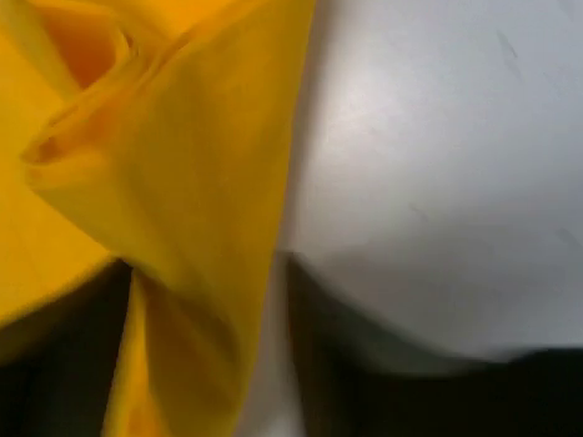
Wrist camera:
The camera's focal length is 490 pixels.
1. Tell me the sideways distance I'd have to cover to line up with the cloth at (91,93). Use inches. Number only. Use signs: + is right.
-2.0
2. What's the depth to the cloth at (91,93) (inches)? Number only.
7.9
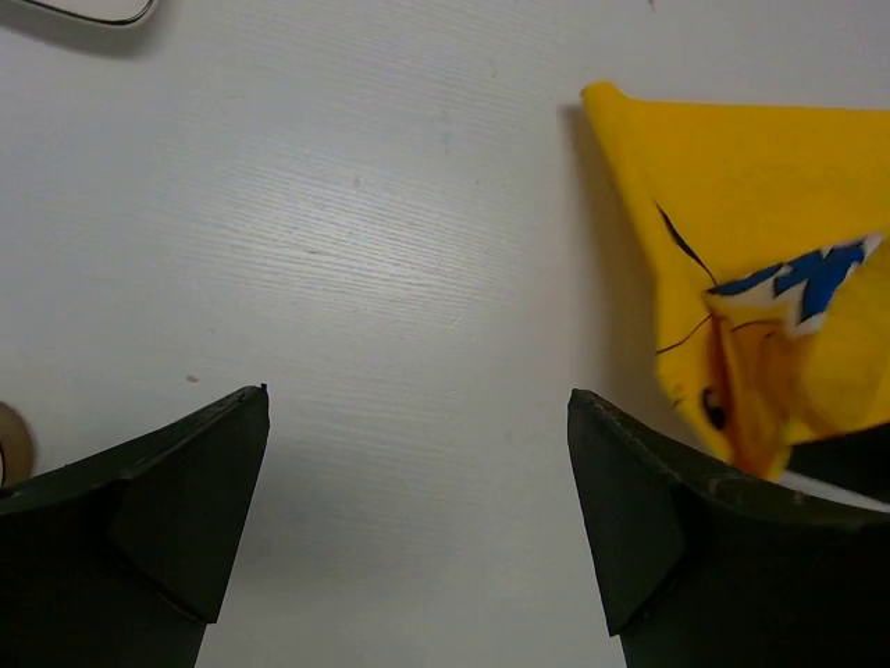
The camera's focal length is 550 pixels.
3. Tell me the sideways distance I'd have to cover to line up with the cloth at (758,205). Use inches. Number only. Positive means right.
10.0
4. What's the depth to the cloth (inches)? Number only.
16.4
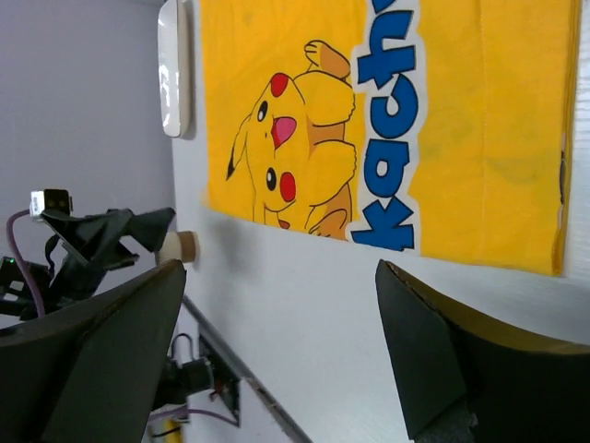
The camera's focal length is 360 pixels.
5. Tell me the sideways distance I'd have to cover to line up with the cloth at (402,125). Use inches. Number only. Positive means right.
3.4
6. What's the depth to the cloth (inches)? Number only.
10.8
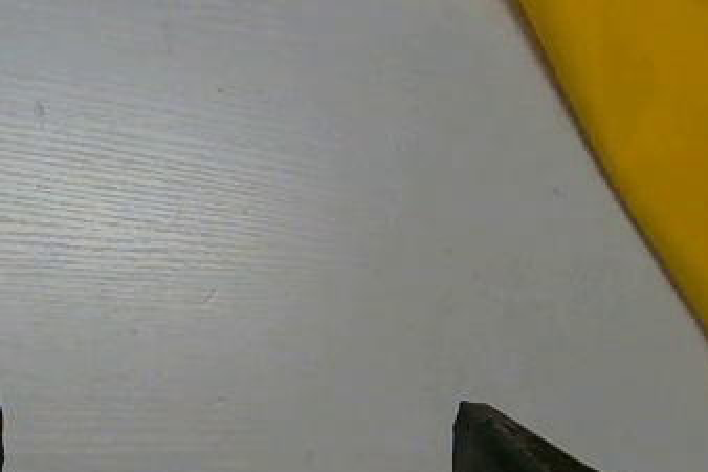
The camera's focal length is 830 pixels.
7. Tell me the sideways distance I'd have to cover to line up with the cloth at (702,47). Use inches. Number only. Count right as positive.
9.8
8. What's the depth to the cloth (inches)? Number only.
17.6
